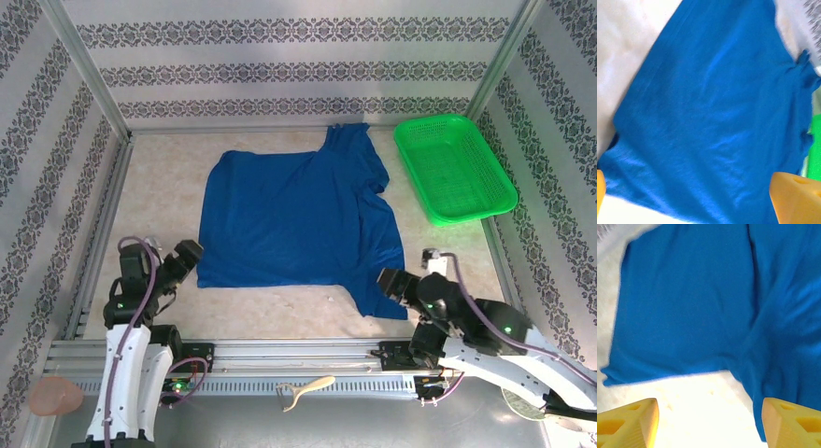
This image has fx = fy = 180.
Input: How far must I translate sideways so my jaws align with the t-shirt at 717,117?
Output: Seen from the wrist camera, the t-shirt at 717,117 is offset from the fingertips by 4.7 cm right.
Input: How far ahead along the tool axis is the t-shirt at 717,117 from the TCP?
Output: Looking down the gripper's axis, the fingertips are behind the t-shirt at 717,117 by 18.8 cm.
